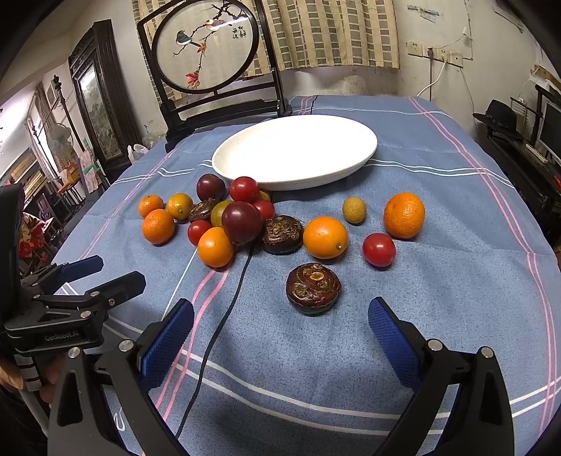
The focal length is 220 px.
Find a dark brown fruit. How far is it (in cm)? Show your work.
Location: (242, 222)
Edges: (232, 203), (252, 240)
Size in pixels = sqrt((252 - 232)^2 + (240 - 203)^2) = 42 px
Actual size ≈ 3.8 cm
Distance = focal length * actual size / size in pixels = 220 * 3.8 / 42 = 19.9 cm
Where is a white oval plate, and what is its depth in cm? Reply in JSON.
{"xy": [295, 152], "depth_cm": 33.2}
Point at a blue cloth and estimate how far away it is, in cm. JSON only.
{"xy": [291, 383], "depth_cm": 12.2}
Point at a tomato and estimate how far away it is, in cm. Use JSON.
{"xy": [378, 247], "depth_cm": 16.1}
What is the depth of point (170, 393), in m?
0.12
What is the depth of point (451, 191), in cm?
21.1
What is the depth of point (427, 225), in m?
0.19
